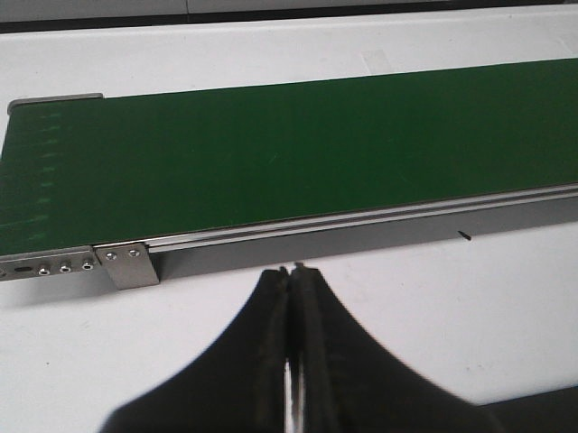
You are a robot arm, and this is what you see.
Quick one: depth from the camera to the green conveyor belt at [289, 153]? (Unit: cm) 37.1 cm
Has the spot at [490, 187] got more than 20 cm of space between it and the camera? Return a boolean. True
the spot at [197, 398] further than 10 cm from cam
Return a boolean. False
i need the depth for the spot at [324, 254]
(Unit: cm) 39.6 cm
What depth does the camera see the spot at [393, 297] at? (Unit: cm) 37.7 cm
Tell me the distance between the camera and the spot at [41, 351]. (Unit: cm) 33.6 cm
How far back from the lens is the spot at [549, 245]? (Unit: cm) 41.4 cm
